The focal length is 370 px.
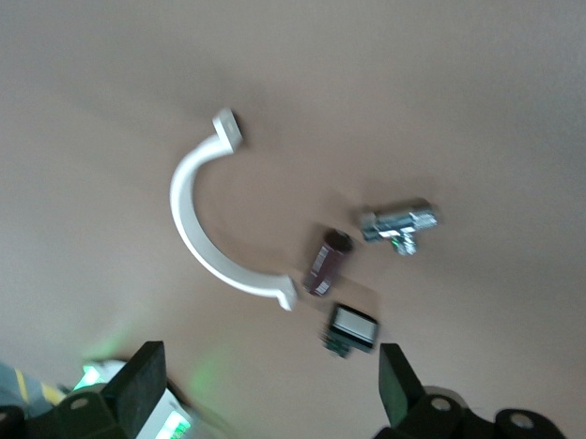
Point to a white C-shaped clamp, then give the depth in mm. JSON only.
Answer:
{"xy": [192, 233], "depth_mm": 368}

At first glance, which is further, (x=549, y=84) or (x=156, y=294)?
(x=156, y=294)

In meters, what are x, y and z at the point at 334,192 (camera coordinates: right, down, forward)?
(0.036, -0.023, 0.316)

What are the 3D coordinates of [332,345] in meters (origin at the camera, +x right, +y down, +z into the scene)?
(0.043, 0.136, 0.390)

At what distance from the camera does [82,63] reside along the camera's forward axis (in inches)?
12.54

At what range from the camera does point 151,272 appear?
43.7cm

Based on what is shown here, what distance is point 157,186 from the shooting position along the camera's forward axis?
36.6 cm

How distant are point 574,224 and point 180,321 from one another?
0.43 meters

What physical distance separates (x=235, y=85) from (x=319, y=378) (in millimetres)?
355

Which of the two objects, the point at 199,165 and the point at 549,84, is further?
the point at 199,165

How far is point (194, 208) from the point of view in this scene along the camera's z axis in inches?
14.49

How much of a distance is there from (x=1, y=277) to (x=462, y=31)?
2.145 ft

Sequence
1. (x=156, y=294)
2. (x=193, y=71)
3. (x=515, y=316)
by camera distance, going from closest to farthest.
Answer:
(x=193, y=71) → (x=515, y=316) → (x=156, y=294)

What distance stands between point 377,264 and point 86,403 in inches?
10.78

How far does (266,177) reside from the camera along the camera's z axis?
32.7 cm

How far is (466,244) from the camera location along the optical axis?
30.6 centimetres

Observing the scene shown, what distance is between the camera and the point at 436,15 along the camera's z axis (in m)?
0.23

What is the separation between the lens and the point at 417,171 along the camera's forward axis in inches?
11.25
